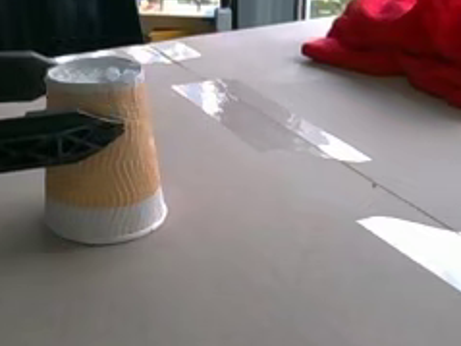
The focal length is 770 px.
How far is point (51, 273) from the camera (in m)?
0.380
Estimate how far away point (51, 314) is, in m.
0.349
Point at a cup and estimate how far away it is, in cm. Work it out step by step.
Pixel: (105, 198)
Edge pixels: (106, 57), (106, 242)
Apparent size = 242 - 57 = 185 px
Real size ≈ 9.8 cm
Distance from the camera = focal length · real size / apparent size = 770 · 9.8 / 185 = 40.8 cm
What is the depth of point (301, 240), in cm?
39.7
